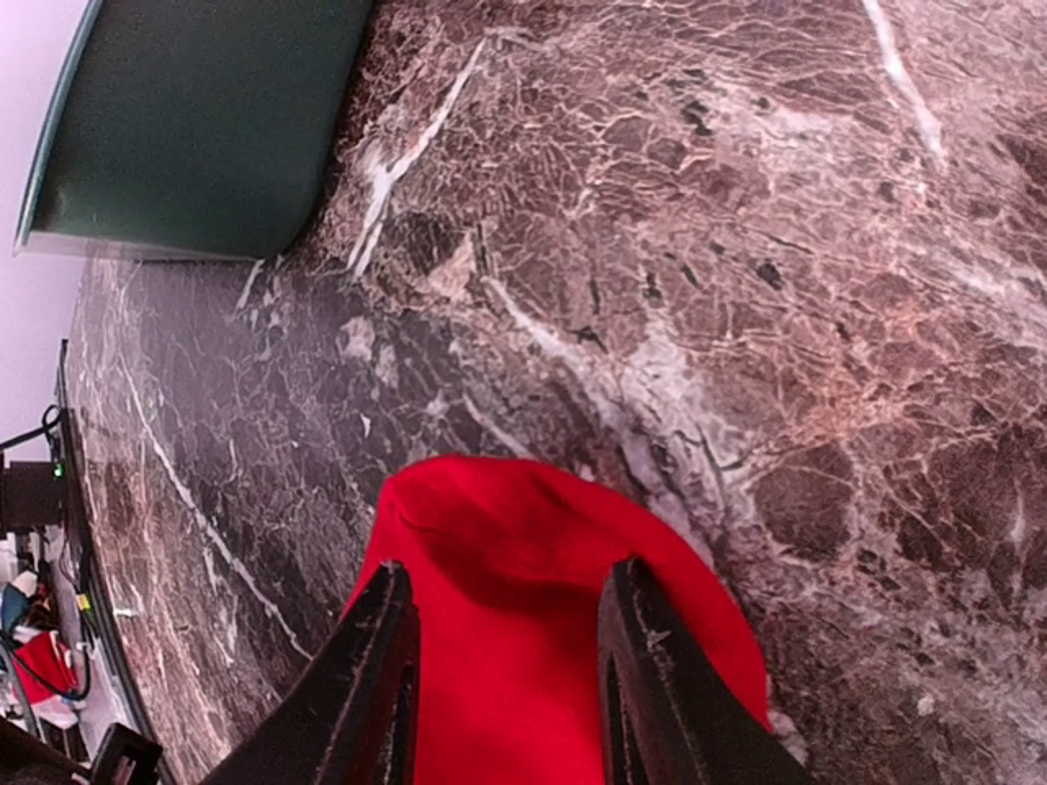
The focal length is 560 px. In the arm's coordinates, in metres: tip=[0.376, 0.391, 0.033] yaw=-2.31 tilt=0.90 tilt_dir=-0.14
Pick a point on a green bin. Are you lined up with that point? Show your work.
Green bin: pixel (197, 115)
Where the gripper would land, going straight down: (574, 571)
Error right in the picture ≈ -0.079 m
Error up in the picture ≈ 0.103 m
Picture right, in the arm's axes = (cos(yaw), sin(yaw)) = (cos(-2.31), sin(-2.31)) = (-0.674, -0.739)
Picture up, in the arm's axes = (-sin(yaw), cos(yaw)) = (0.739, -0.674)
Move = error right * picture right + error up * picture up = -0.079 * (-0.674, -0.739) + 0.103 * (0.739, -0.674) = (0.129, -0.011) m
Goal = tip + move = (0.376, 0.391) + (0.129, -0.011) = (0.505, 0.380) m
Distance to move = sqrt(0.129^2 + (-0.011)^2) = 0.129 m
Lined up (within 0.02 m)? 0.129 >= 0.02, so no
